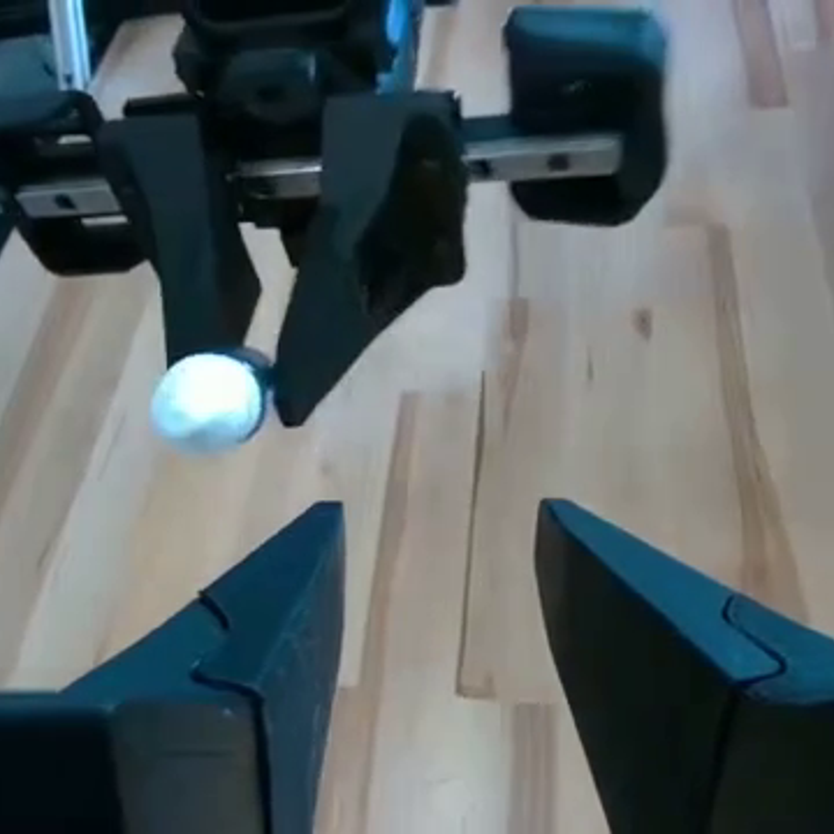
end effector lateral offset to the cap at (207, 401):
3.9 centimeters to the left.
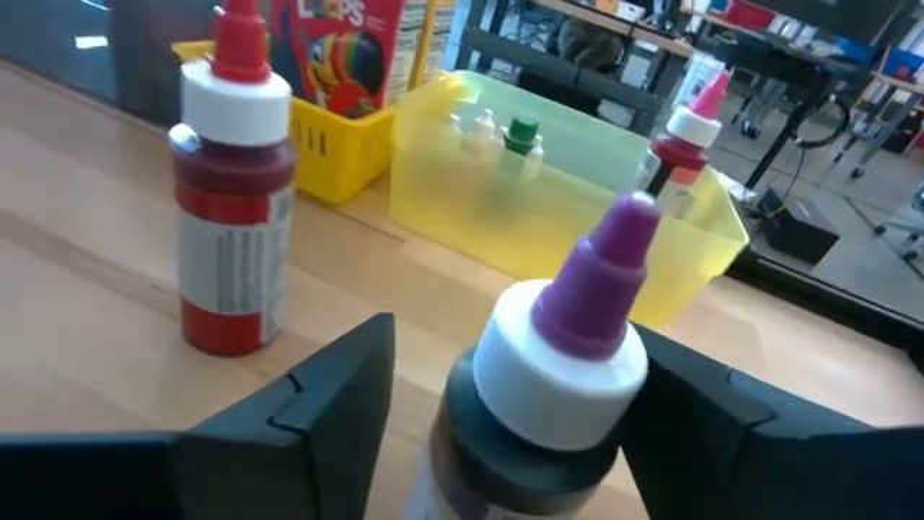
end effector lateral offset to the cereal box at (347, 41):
7.0 centimeters to the left.
